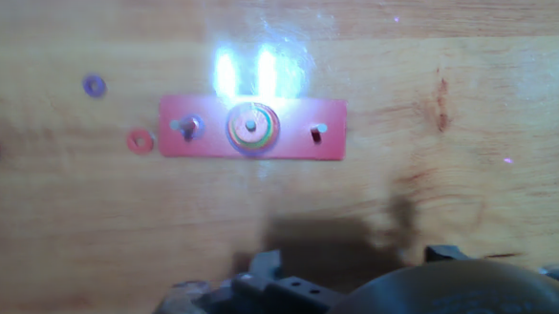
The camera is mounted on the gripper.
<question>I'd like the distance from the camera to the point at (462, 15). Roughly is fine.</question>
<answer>42 cm</answer>
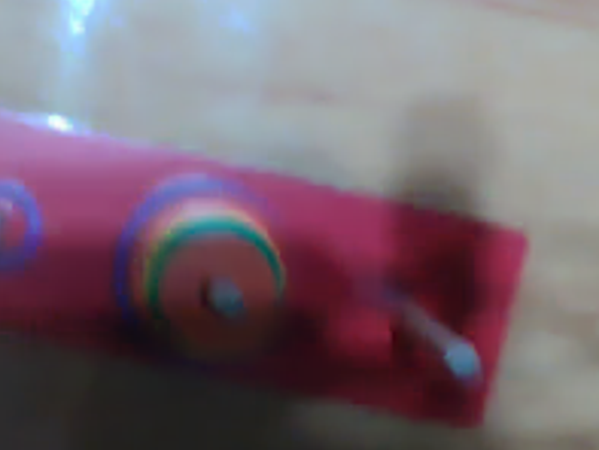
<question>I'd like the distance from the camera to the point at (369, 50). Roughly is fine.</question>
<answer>40 cm</answer>
